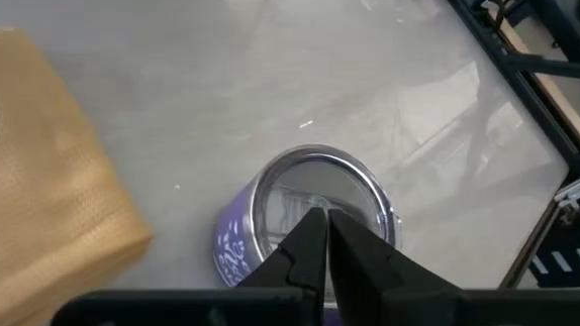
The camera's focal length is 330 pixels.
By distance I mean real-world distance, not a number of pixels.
<question>Any idea how far the spot at pixel (481, 123) is from the spot at pixel (109, 28)?</question>
<answer>about 0.550 m</answer>
<question>I'm trying to figure out if the spot at pixel (109, 28) or the spot at pixel (481, 123) is closer to the camera. Which?</question>
<answer>the spot at pixel (109, 28)</answer>
<question>In terms of distance from the camera, does the spot at pixel (312, 88) exceed the spot at pixel (492, 57)? (Y/N)</question>
<answer>N</answer>
<question>what is distance of the spot at pixel (28, 229) to the camera</question>
<answer>about 0.207 m</answer>
<question>Find the distance between the spot at pixel (100, 91) and the camera.</question>
<answer>about 0.280 m</answer>
<question>how about the spot at pixel (486, 262), is it farther than 1 m from the camera
(Y/N)</question>
<answer>N</answer>
